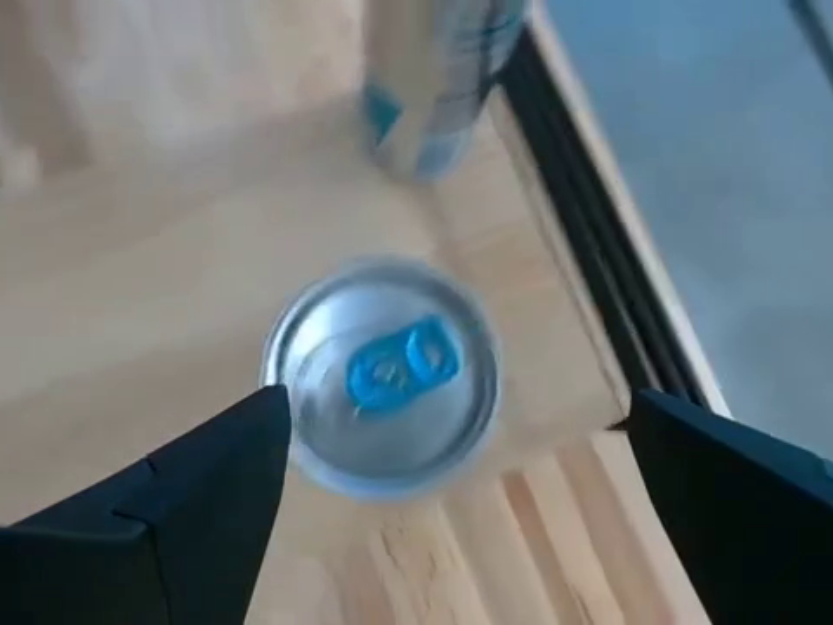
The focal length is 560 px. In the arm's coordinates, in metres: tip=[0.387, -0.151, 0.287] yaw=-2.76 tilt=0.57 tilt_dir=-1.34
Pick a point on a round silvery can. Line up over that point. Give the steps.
Round silvery can: pixel (382, 375)
Spot straight below the gripper: (461, 410)
Gap right in the image: about -0.017 m
Gap up in the image: about 0.008 m
Image right, in the arm's axes = (cos(yaw), sin(yaw)) = (cos(-2.76), sin(-2.76)) = (-0.928, -0.372)
Image up, in the arm's axes = (-sin(yaw), cos(yaw)) = (0.372, -0.928)
Move = gap right * image right + gap up * image up = -0.017 * (-0.928, -0.372) + 0.008 * (0.372, -0.928) = (0.019, -0.001) m
New position = tip + move = (0.387, -0.151) + (0.019, -0.001) = (0.406, -0.152) m
Length of the move = sqrt(0.019^2 + (-0.001)^2) = 0.019 m
Lined up before the move (within 0.02 m)? 0.019 < 0.02, so yes
